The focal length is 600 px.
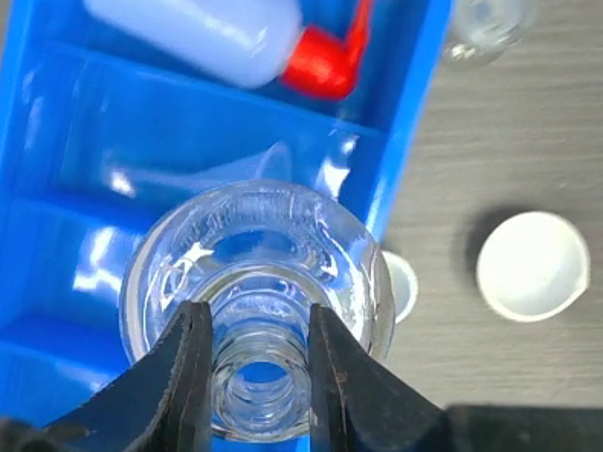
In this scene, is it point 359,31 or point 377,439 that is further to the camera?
point 359,31

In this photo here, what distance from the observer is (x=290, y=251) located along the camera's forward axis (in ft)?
0.54

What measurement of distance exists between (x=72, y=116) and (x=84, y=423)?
32.4cm

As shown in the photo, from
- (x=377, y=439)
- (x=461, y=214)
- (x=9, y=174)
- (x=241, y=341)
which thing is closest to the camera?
(x=377, y=439)

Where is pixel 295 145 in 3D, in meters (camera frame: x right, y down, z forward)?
(-0.004, -0.048, 0.366)

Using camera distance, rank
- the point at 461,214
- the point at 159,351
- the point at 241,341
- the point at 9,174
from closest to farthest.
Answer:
the point at 159,351
the point at 241,341
the point at 9,174
the point at 461,214

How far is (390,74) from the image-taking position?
32.5cm

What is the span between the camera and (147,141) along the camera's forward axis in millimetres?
365

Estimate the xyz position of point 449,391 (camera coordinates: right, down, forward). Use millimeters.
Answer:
(96, 108, 391)

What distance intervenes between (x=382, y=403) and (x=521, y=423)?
0.167ft

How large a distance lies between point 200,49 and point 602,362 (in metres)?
0.31

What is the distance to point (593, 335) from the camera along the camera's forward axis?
0.39 meters

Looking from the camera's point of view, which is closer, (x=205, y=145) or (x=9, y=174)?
(x=9, y=174)

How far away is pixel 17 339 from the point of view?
0.33 meters

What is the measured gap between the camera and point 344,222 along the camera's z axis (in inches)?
6.76

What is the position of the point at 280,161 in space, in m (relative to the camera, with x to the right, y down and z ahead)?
(-0.013, -0.039, 0.365)

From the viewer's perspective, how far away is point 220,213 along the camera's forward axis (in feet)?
0.55

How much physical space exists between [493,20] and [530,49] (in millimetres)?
102

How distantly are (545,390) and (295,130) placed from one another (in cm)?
23.2

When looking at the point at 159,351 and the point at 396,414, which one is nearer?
the point at 396,414

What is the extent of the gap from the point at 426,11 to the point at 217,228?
0.17 metres

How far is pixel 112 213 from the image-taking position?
0.34m

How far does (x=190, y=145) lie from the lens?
36.6 centimetres
